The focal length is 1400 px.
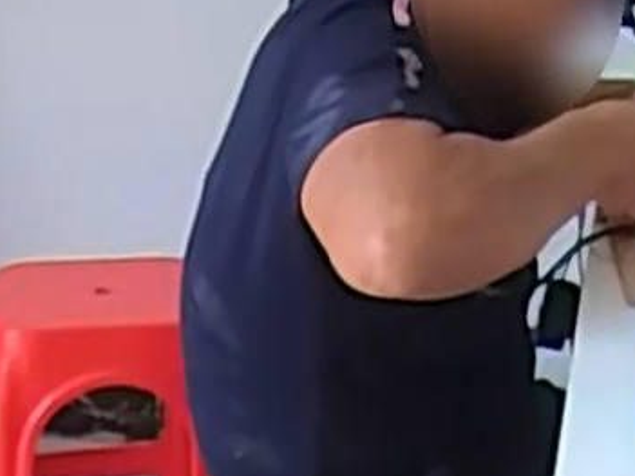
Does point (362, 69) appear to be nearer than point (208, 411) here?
Yes

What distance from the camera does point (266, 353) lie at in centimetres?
102.7

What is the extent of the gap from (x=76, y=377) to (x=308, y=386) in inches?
37.21

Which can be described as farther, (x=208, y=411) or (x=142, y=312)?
(x=142, y=312)

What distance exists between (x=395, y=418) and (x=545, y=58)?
1.196 ft

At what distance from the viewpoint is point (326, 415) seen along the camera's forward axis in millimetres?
1027

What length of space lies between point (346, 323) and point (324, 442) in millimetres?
121

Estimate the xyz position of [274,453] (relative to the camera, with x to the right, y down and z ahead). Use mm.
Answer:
(-32, 160, 1060)

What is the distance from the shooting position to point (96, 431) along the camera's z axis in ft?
8.85

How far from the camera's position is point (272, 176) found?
0.97 metres

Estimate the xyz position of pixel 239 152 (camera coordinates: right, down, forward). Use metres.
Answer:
(-0.058, -0.063, 1.057)

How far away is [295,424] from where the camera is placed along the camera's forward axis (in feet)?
3.40

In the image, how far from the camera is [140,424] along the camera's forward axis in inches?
107.26

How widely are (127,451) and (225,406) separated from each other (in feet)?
4.48

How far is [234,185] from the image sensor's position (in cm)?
104.6

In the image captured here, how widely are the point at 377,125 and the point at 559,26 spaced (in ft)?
1.29

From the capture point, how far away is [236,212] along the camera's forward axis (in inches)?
40.42

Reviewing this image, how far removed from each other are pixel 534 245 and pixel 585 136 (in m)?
0.13

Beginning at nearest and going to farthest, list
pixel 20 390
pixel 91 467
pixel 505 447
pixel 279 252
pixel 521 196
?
pixel 521 196 < pixel 279 252 < pixel 505 447 < pixel 20 390 < pixel 91 467

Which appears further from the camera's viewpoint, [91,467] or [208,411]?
[91,467]

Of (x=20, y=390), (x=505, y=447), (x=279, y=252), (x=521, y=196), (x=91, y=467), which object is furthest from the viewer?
(x=91, y=467)

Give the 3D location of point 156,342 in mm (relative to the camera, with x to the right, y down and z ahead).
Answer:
(-206, 135, 1848)

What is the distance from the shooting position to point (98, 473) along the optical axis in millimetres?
2387
